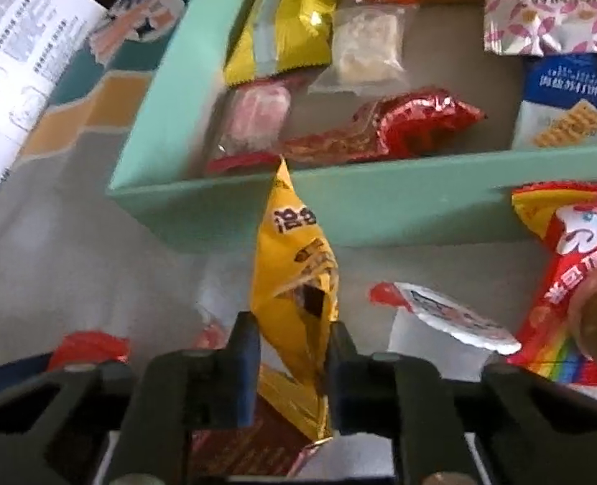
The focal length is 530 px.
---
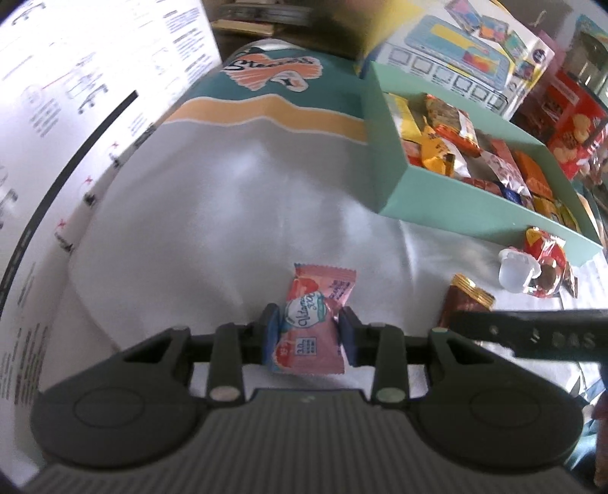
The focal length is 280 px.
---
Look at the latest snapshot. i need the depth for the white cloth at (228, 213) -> About 20.0cm.
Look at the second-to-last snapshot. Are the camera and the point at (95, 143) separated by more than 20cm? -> Yep.
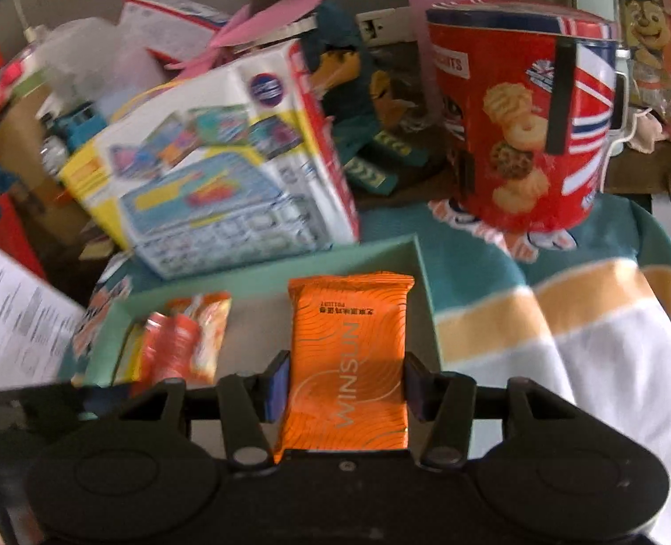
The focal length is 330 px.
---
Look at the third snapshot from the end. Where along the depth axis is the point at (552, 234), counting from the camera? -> The point at (552, 234) sits about 16.0cm away.
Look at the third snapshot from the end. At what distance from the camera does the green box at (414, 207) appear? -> 18.8cm, roughly.
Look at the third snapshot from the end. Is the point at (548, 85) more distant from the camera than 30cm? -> Nope.
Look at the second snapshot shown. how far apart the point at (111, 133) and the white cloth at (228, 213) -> Approximately 14.8cm.
